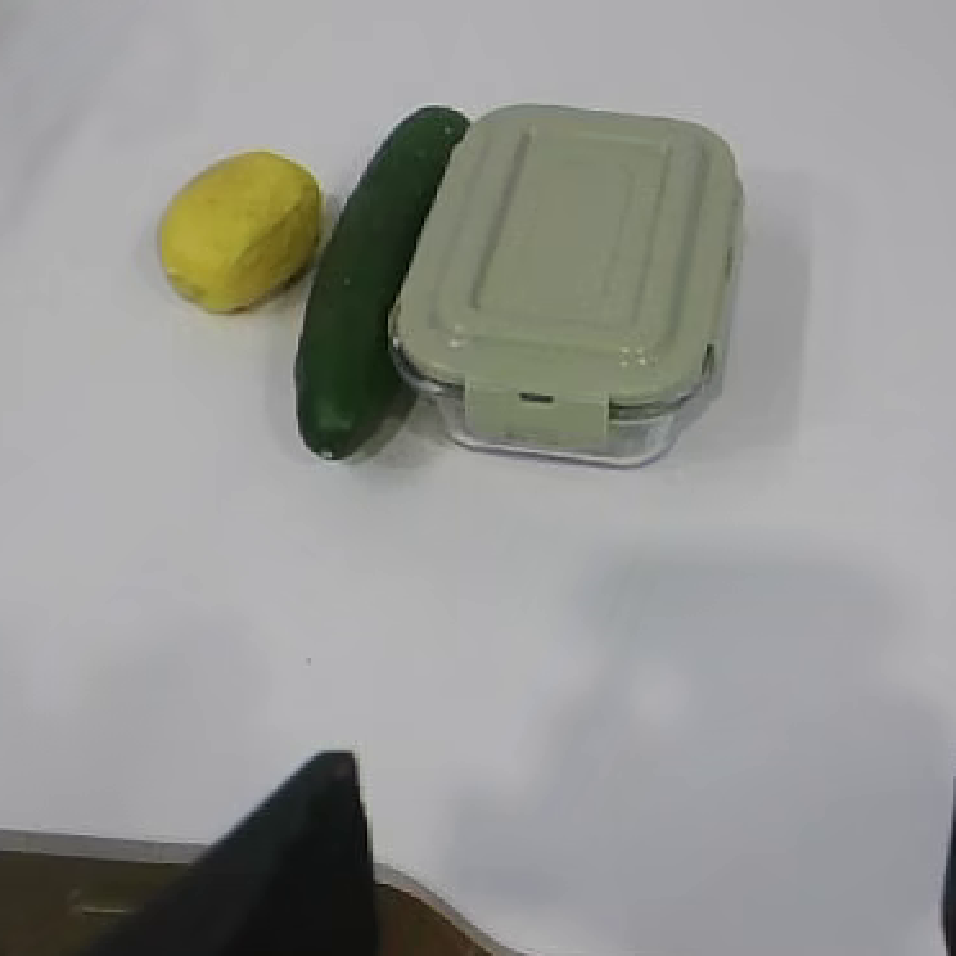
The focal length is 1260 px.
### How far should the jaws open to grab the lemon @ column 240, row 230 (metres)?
0.065

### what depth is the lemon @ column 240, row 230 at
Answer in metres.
0.453

